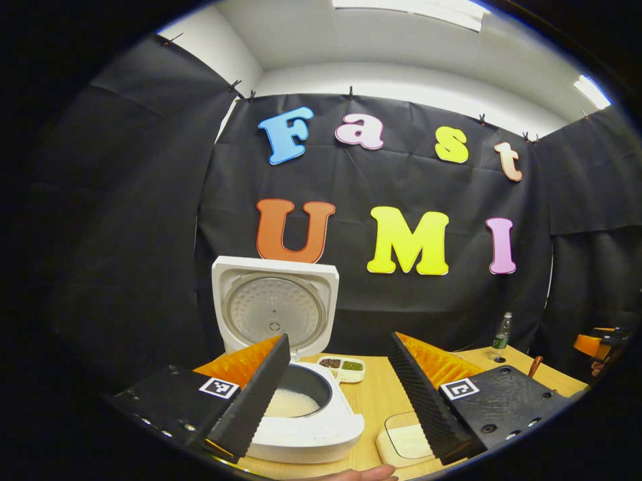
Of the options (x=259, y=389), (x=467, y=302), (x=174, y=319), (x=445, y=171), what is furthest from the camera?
(x=445, y=171)

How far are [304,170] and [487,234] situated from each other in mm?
874

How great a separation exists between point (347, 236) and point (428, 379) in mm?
758

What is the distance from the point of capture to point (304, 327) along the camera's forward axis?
37.4 centimetres

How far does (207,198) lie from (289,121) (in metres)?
0.553

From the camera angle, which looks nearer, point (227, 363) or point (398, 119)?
point (227, 363)

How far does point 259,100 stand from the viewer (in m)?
0.890

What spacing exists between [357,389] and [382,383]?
0.084 metres

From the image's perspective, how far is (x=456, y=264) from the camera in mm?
752

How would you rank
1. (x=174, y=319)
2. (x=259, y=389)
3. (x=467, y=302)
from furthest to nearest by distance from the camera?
(x=467, y=302) > (x=174, y=319) > (x=259, y=389)

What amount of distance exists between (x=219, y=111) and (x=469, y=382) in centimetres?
120.2

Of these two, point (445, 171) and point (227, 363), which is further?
point (445, 171)

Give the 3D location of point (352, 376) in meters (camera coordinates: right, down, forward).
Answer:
(0.080, 0.460, 0.509)

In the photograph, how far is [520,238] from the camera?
2.275 ft

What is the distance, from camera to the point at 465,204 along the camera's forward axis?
0.777 metres

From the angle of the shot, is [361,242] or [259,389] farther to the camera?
[361,242]

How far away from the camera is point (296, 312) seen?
370 mm

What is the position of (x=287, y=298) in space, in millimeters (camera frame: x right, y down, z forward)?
(-62, 117, 364)

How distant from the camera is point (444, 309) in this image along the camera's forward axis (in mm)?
731

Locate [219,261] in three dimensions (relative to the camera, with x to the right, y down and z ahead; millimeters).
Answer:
(-179, 40, 341)

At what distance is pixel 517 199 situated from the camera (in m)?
0.709

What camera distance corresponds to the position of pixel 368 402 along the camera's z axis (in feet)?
1.248

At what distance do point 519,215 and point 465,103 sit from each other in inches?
33.21
